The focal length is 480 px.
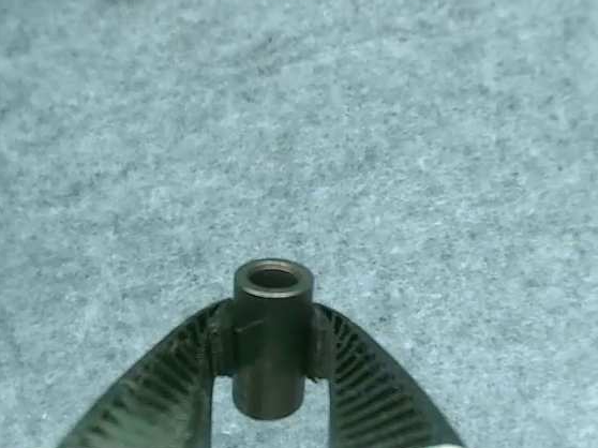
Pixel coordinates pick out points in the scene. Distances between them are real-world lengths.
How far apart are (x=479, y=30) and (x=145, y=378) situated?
152 mm

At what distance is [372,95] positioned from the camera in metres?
0.166

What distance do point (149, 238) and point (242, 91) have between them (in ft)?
0.196

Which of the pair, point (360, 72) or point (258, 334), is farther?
point (360, 72)

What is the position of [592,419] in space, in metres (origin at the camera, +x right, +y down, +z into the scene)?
(0.101, 0.067, 0.166)

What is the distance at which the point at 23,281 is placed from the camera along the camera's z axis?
166 mm

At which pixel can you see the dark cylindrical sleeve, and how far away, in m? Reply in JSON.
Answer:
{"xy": [270, 368], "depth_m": 0.115}

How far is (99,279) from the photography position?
0.166 meters

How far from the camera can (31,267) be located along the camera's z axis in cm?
16.6

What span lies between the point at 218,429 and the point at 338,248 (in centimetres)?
7.4

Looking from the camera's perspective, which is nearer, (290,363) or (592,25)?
(290,363)

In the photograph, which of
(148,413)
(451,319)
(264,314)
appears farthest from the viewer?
(451,319)

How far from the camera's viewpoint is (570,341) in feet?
0.544

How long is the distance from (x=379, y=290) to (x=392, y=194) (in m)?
0.033

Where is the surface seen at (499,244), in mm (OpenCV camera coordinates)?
(69, 7, 166)

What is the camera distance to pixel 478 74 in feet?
0.545

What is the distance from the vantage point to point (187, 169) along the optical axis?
0.546 feet

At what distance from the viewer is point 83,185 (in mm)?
166
